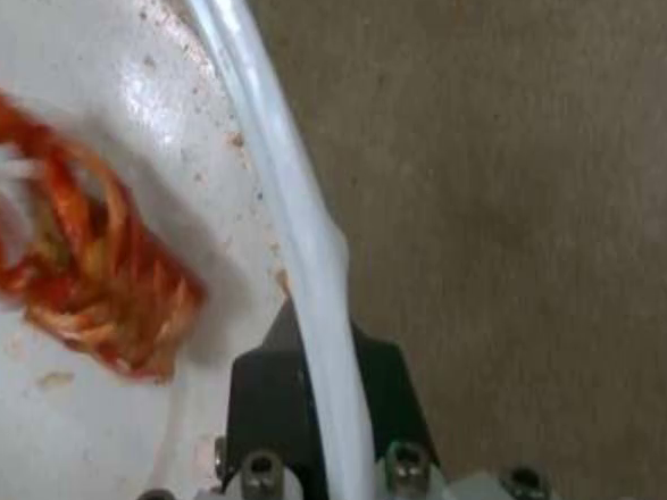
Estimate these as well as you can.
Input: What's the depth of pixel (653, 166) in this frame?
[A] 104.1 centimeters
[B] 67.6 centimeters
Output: [B]
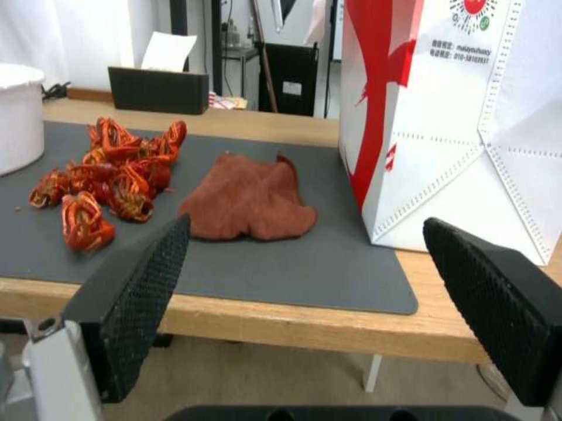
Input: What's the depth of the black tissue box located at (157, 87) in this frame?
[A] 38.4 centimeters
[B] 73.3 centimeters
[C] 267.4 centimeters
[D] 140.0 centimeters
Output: [B]
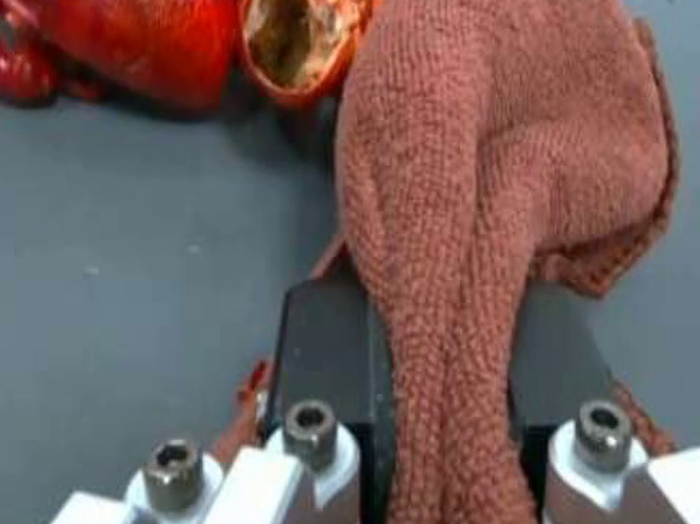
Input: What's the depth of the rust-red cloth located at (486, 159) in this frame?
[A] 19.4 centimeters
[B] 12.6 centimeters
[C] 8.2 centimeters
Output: [B]
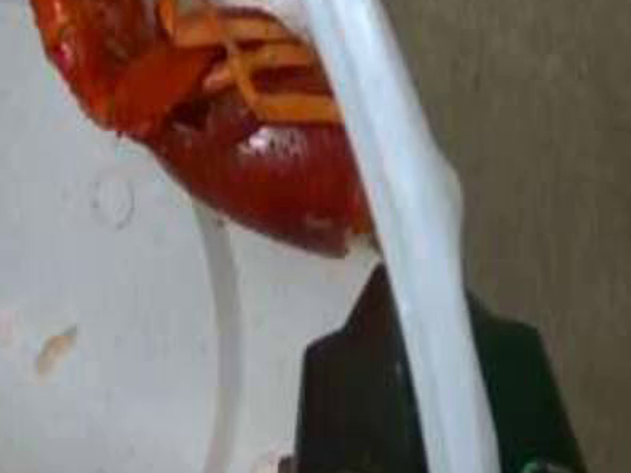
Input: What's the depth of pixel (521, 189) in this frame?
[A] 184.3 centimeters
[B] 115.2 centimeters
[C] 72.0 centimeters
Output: [C]
